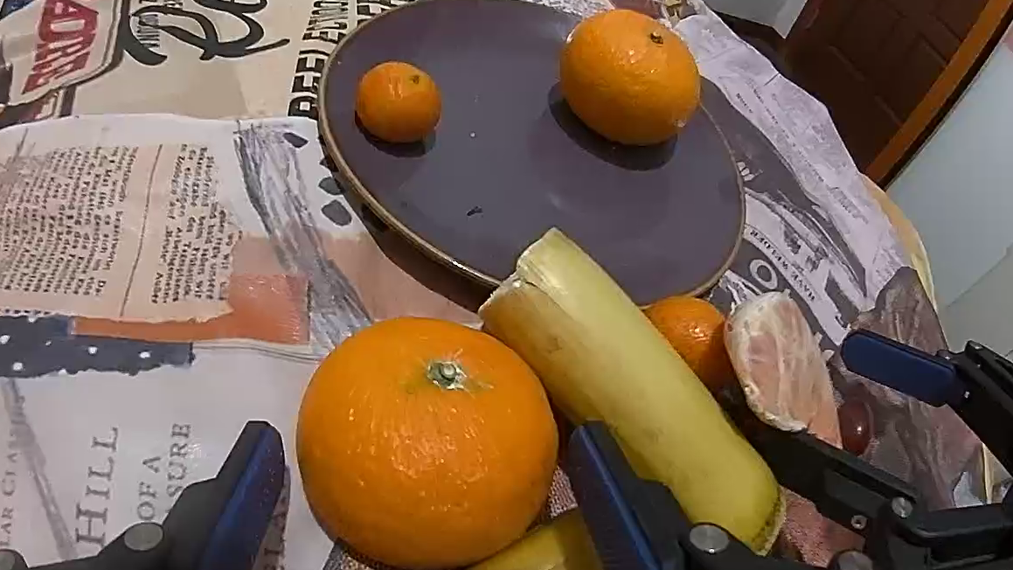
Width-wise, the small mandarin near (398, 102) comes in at 33 mm.
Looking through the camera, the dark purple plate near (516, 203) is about 207 mm away.
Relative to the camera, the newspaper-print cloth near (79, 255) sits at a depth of 155 mm.
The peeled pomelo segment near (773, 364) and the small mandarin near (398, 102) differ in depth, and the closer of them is the peeled pomelo segment.
